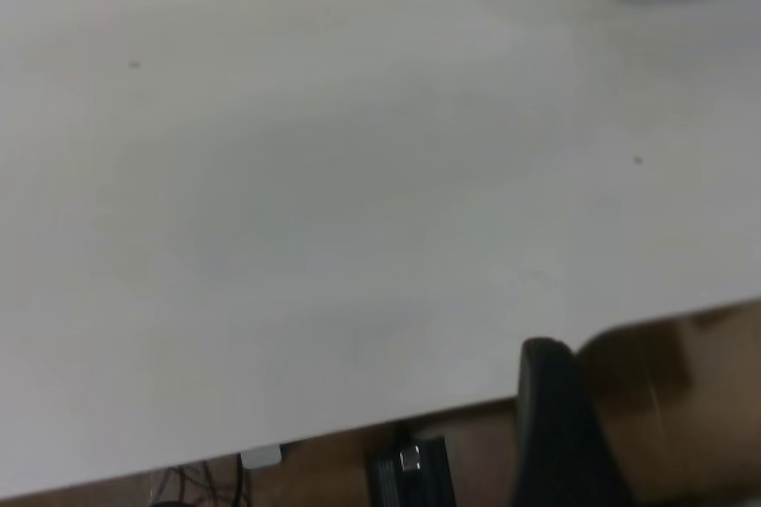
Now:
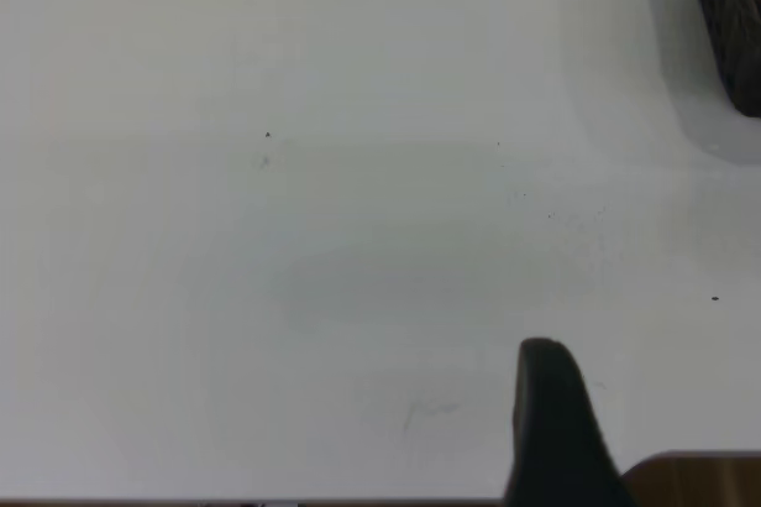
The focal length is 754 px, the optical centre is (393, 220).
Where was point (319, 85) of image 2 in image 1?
out of view
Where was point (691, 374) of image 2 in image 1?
[624, 244]
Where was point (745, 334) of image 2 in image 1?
[674, 193]
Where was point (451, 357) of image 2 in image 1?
[383, 275]
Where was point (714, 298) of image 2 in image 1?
[639, 161]
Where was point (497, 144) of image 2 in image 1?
[394, 32]
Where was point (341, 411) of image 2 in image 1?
[279, 352]
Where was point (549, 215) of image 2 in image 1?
[461, 104]
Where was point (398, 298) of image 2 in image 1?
[317, 224]
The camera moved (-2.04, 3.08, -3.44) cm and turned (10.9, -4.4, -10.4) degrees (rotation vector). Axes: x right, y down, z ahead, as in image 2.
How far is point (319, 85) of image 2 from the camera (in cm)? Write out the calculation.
Same point in image 1: out of view, so can't triangulate
Depth ≈ 53.2 cm
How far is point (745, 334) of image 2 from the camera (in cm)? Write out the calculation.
Same point in image 1: (674, 193)
Lens distortion: small
Corrected for the turn = (674, 193) rotated by (-10.9, 4.4, 10.4) degrees = (735, 398)
Shift in y = 398 - 334 = 64 px
Pixels from centre = 398 - 220 = 178 px
Depth = (focal length · move down - pixels from centre · move ahead) / shift = (754 · 3.08 - 178 · (-3.44)) / 64 = (2322.32 - (-612.32)) / 64 = 2934.64 / 64 = 45.9 cm
